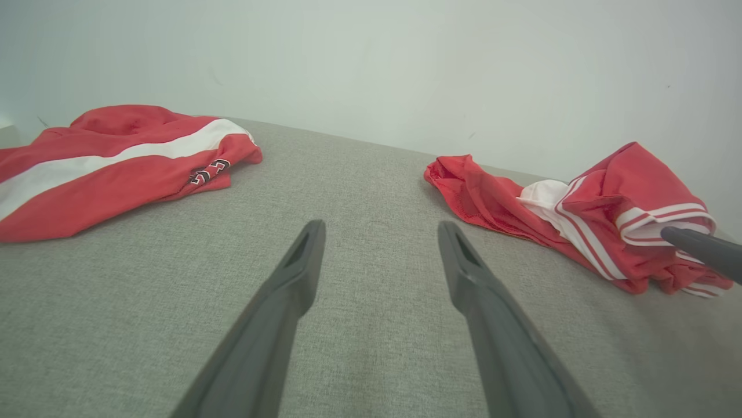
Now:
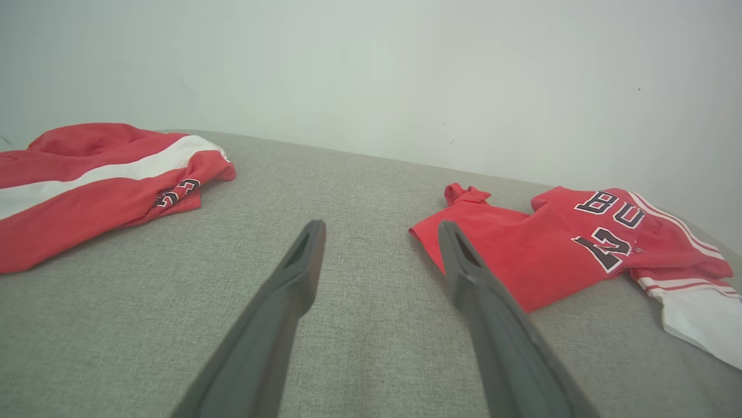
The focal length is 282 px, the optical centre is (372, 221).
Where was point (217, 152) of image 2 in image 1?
[245, 135]
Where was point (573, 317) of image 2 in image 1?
[590, 308]
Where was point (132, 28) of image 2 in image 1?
[164, 16]
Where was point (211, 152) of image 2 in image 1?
[240, 135]
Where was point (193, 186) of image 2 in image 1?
[224, 166]
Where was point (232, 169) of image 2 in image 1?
[259, 153]
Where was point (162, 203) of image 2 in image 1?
[195, 181]
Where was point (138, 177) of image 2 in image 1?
[172, 156]
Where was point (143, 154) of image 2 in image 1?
[177, 135]
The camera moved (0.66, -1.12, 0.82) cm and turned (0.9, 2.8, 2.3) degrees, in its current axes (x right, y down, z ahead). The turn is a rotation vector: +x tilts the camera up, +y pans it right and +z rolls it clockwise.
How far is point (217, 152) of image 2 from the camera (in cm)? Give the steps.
Match in image 1: (245, 135)
Lens distortion: small
Without the rotation = (245, 135) rotated by (-0.9, -2.8, -2.3) degrees = (225, 143)
Disparity in y = 143 - 152 = -9 px, too small to triangulate
Depth by eye ≈ 31.6 cm
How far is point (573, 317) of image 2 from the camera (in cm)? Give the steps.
Match in image 1: (590, 308)
Lens distortion: small
Without the rotation = (590, 308) rotated by (-0.9, -2.8, -2.3) degrees = (573, 301)
Disparity in y = 301 - 317 = -16 px
Pixels from centre = 301 - 221 = 80 px
Depth = (focal length * move down - pixels from centre * move ahead) / disparity = (282 * (-1.12) - 80 * 0.82) / (-16) = (-315.84 - 65.6) / (-16) = -381.44 / (-16) = 23.8 cm
